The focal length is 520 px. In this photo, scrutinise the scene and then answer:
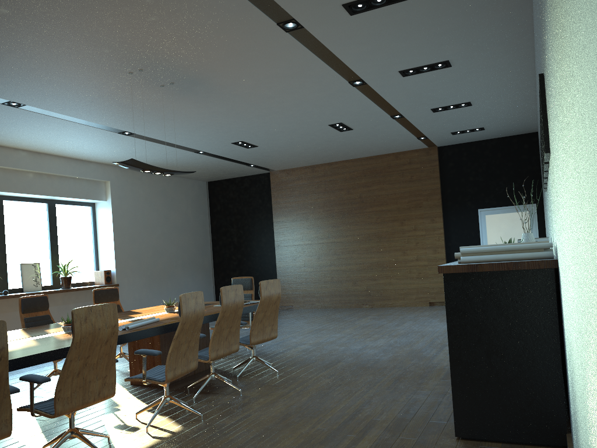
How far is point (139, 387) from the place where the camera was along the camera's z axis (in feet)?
19.5

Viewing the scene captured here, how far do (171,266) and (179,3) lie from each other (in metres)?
9.23

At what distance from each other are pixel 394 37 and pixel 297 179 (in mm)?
7941

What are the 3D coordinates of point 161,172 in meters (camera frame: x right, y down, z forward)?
(-1.69, -0.93, 6.39)

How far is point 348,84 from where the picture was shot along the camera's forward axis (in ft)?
23.6

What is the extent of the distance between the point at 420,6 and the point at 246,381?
433 centimetres

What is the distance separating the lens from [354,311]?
1210 centimetres

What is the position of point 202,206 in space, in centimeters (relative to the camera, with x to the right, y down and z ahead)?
(-271, -118, 1462)

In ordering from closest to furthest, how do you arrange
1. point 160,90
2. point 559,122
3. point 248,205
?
point 559,122
point 160,90
point 248,205

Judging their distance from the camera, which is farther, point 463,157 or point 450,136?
point 463,157

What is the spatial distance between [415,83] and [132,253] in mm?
7636

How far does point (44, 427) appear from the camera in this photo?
15.2 ft

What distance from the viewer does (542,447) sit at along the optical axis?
11.2ft

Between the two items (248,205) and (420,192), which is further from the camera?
(248,205)

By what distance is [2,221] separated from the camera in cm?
967

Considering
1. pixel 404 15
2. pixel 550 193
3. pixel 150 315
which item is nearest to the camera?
pixel 550 193

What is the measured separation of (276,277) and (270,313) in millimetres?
7807

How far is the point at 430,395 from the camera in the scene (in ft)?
15.7

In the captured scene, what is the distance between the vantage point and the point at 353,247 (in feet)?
42.4

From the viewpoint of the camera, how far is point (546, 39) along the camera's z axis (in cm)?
233

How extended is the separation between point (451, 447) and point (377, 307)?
916 centimetres

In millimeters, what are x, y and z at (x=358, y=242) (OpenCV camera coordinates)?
(1500, -122, 12842)

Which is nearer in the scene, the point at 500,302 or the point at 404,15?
the point at 500,302
